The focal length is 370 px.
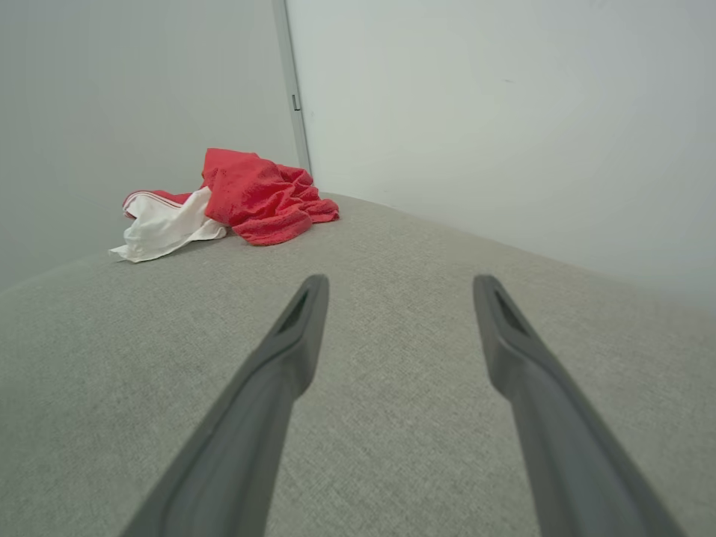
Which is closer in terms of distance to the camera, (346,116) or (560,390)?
(560,390)

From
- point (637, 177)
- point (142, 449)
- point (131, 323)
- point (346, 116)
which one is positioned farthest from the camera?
point (346, 116)

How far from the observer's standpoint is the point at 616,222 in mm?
453

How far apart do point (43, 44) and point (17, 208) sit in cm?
26.3

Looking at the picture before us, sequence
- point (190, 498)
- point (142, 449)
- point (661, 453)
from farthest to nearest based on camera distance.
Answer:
point (142, 449) > point (661, 453) > point (190, 498)

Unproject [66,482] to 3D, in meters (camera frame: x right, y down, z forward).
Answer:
(-0.156, 0.115, 0.205)

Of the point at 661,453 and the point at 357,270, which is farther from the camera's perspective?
the point at 357,270

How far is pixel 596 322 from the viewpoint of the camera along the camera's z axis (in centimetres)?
26.1

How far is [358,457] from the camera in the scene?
18.9cm

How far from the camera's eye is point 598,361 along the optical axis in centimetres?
22.4

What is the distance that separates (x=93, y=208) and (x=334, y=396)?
2.283ft

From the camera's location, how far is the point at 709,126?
1.138 feet

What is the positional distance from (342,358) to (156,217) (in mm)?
290

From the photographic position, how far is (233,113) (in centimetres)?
80.4

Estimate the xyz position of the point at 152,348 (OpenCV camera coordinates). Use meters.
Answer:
(-0.150, 0.059, 0.282)

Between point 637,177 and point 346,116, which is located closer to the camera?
point 637,177

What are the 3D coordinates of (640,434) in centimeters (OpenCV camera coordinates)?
(15.0, 8.9, 17.7)

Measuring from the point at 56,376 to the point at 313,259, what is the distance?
21.6 cm

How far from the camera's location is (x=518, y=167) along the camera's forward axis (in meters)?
0.533

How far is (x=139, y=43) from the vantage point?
0.660 meters

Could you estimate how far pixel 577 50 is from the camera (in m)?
0.418

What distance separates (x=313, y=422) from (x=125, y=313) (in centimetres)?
21.4

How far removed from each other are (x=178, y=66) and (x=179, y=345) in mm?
647
